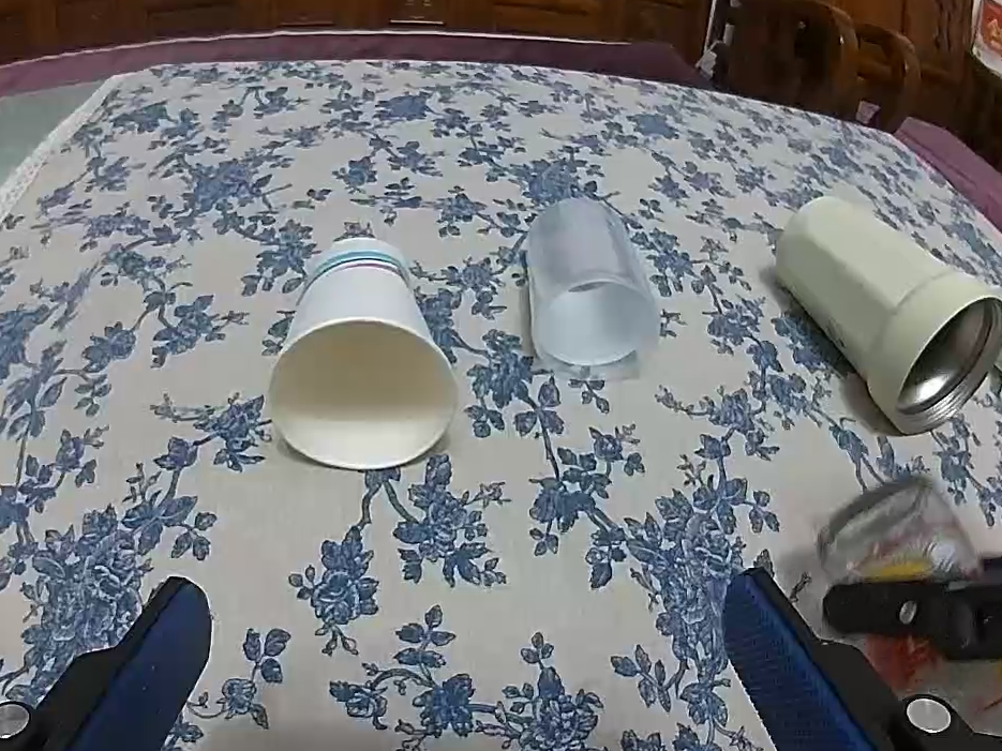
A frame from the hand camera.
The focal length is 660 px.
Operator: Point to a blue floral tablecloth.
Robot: <470, 740>
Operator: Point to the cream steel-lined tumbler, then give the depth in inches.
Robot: <888, 312>, 11.0 inches
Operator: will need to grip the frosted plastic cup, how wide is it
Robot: approximately 2.2 inches
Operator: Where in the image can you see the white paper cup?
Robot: <363, 365>
